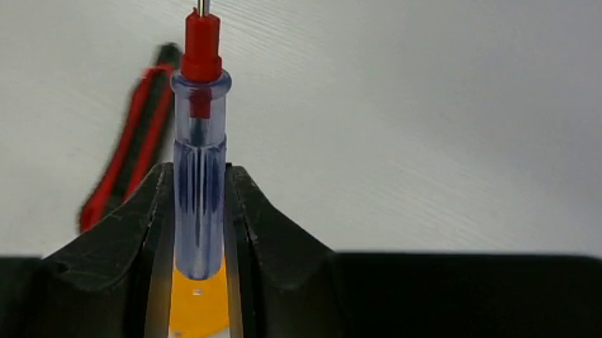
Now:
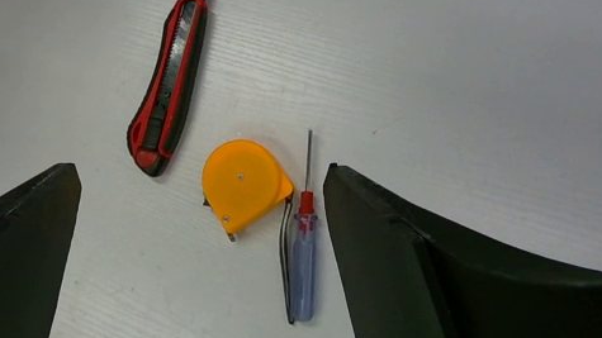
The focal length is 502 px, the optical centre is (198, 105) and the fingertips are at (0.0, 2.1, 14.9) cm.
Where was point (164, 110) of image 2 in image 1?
[121, 196]
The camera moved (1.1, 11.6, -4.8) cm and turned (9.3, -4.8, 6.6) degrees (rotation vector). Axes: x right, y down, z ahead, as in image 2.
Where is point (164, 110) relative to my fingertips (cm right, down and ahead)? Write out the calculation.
In image 1: (121, 196)
Lens distortion: small
Without the rotation = (121, 196) rotated by (-9.3, 4.8, -6.6) degrees = (177, 288)
Disparity in y = 288 - 110 = 178 px
Pixels from centre = 288 - 105 = 183 px
Depth = (focal length · move down - pixels from centre · move ahead) / disparity = (502 · 11.6 - 183 · (-4.8)) / 178 = (5823.2 - (-878.4)) / 178 = 6701.6 / 178 = 37.6 cm
Right of the camera = (x - centre x) · depth / focal length = (164 - 198) · 37.6 / 502 = -2.5 cm
Down from the camera = (y - centre y) · depth / focal length = (110 - 105) · 37.6 / 502 = 0.4 cm
Offset = (right, down, depth) - fingertips = (-2.5, 0.4, 37.6) - (0.0, 2.1, 14.9) = (-2.5, -1.7, 22.7) cm
Between the fingers? no
